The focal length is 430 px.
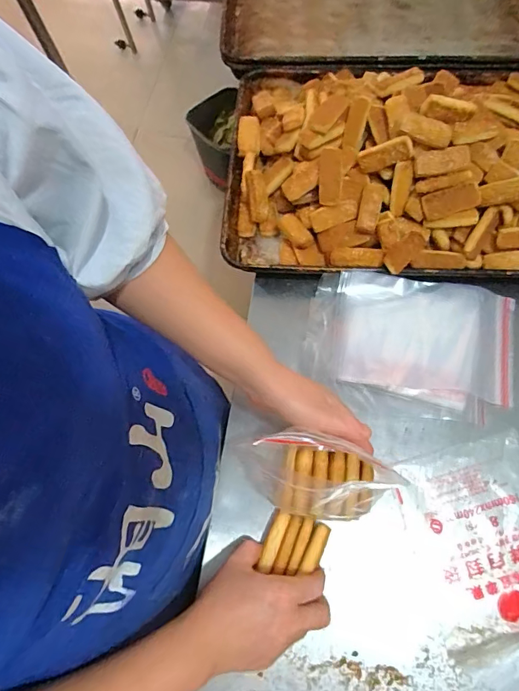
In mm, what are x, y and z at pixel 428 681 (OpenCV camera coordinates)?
(178, 350, 446)

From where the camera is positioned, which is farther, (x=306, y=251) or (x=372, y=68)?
(x=372, y=68)

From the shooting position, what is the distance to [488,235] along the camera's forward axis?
581 mm

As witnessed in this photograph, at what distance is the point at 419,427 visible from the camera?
0.532 meters

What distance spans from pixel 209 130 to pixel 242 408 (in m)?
1.330

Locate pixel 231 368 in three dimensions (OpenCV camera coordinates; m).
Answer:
(-0.024, 0.021, 0.419)

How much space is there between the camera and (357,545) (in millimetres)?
503

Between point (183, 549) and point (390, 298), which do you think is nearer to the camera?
point (183, 549)

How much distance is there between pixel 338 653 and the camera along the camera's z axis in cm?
46.6

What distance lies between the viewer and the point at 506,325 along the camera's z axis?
57.6 centimetres

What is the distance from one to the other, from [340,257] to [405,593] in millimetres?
421

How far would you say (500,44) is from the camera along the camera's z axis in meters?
0.771

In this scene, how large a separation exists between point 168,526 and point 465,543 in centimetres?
34.1

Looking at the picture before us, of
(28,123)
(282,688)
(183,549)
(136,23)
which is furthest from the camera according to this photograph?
(136,23)

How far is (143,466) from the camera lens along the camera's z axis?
0.352 meters

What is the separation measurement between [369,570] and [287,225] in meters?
0.457

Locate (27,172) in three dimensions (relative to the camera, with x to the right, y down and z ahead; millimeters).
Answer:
(-139, -106, 274)

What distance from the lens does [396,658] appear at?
0.458 metres

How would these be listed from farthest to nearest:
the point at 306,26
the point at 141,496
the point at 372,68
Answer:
the point at 306,26 → the point at 372,68 → the point at 141,496

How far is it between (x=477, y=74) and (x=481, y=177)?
0.936 feet

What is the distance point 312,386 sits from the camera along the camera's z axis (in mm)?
432

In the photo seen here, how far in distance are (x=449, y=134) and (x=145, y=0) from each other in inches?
89.40

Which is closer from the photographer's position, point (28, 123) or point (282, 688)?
point (28, 123)
